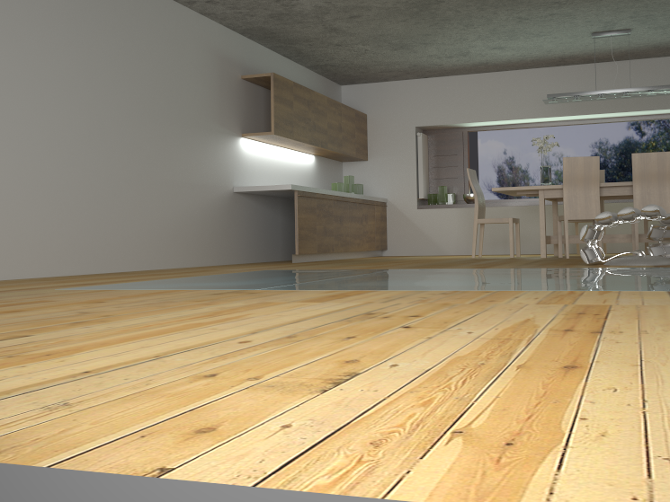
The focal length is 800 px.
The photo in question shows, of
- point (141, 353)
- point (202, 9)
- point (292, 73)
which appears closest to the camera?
point (141, 353)

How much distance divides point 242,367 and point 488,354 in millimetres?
444

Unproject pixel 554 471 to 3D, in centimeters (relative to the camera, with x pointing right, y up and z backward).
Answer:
(20, -20, -72)

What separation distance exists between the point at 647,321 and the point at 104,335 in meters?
1.30

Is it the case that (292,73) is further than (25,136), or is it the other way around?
(292,73)

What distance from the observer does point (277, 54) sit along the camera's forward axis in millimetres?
9284

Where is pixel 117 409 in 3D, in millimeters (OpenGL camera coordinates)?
(-279, -202, -1044)

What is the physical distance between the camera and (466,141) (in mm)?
11071

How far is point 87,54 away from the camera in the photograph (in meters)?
6.07

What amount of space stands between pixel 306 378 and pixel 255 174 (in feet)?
25.0

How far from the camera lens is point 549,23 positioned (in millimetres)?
8150

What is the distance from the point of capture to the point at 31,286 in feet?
14.5

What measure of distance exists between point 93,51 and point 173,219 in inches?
66.7

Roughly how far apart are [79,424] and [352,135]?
978 centimetres

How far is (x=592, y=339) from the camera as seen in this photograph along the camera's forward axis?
5.33 feet

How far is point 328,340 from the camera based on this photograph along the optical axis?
1704 mm

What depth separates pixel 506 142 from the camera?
10.9 m

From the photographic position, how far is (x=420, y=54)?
9435 mm

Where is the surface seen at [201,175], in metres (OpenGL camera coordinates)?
(-1.28, 0.73, -7.64)

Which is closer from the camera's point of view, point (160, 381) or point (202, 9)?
point (160, 381)

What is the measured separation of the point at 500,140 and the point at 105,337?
965cm

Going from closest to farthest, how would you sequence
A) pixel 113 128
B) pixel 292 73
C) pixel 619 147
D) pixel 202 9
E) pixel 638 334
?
1. pixel 638 334
2. pixel 113 128
3. pixel 202 9
4. pixel 292 73
5. pixel 619 147

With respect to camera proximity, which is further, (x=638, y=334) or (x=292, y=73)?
(x=292, y=73)
